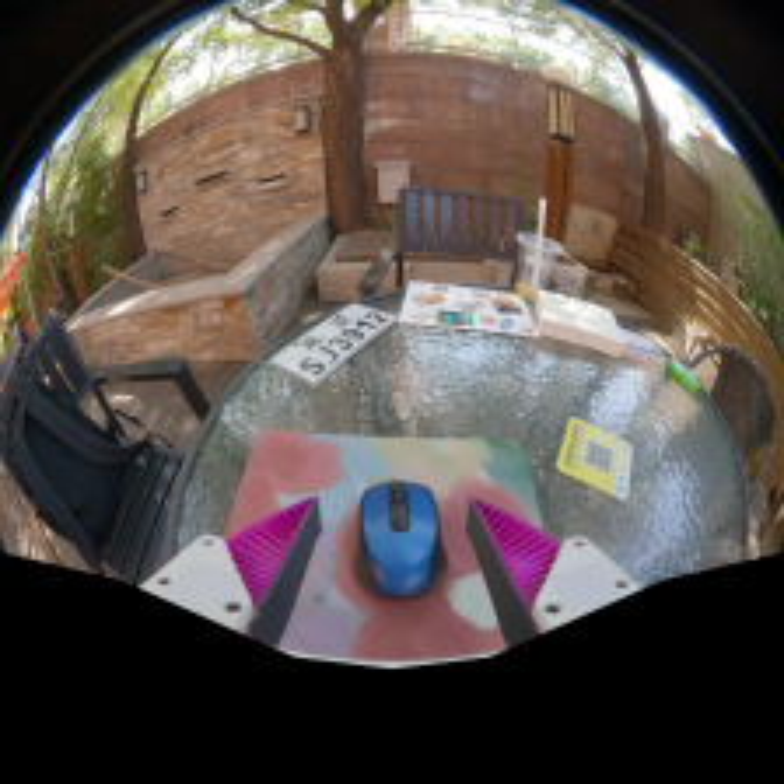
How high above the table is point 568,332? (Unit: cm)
About 2.0cm.

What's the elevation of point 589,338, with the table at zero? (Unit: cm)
About 2.0cm.

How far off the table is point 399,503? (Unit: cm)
About 3.3cm.

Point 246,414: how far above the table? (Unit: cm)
About 0.0cm.

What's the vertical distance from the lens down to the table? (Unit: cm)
About 22.5cm.

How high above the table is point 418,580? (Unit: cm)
About 2.7cm.

